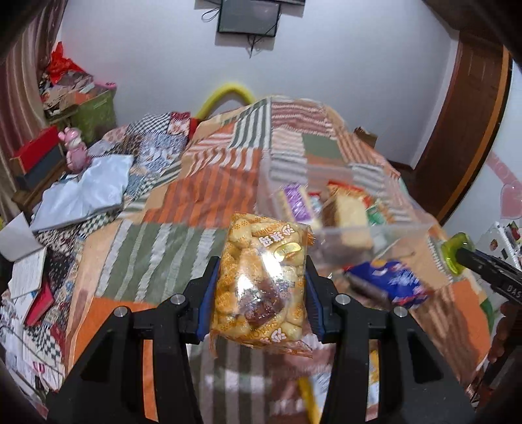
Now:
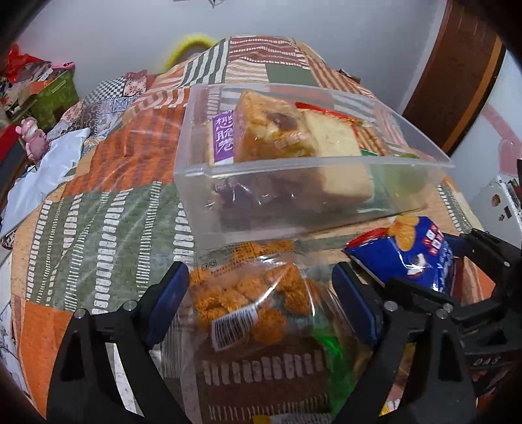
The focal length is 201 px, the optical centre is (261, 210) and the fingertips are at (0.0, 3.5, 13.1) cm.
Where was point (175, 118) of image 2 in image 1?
[236, 176]
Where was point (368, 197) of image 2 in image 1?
[370, 248]
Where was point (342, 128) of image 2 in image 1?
[358, 203]
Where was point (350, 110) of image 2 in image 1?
[366, 179]
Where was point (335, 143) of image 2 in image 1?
[352, 214]
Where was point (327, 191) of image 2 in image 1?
[345, 244]
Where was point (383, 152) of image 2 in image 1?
[387, 215]
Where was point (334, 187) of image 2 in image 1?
[349, 242]
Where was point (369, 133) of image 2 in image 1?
[379, 202]
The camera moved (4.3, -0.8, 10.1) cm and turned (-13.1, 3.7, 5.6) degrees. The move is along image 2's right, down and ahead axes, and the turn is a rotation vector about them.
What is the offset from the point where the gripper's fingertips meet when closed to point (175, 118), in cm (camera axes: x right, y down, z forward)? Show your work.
Match in image 1: (236, 176)
Lens distortion: too large to triangulate
Depth ≈ 24.2 cm
Right of the camera ≈ -12.2 cm
Down from the camera ≈ -13.0 cm
From the fingertips = (right, down, depth) - fingertips = (-12.2, -13.0, 24.2) - (0.0, 3.5, 13.1) = (-12.2, -16.5, 11.1) cm
Between the fingers? no
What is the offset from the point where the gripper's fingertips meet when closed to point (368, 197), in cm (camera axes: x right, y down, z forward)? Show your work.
Match in image 1: (370, 248)
Lens distortion: too large to triangulate
Depth ≈ 13.7 cm
Right of the camera ≈ 8.1 cm
Down from the camera ≈ -1.0 cm
From the fingertips = (right, down, depth) - fingertips = (8.1, -1.0, 13.7) - (0.0, 3.5, 13.1) = (8.1, -4.5, 0.6) cm
Between the fingers? no
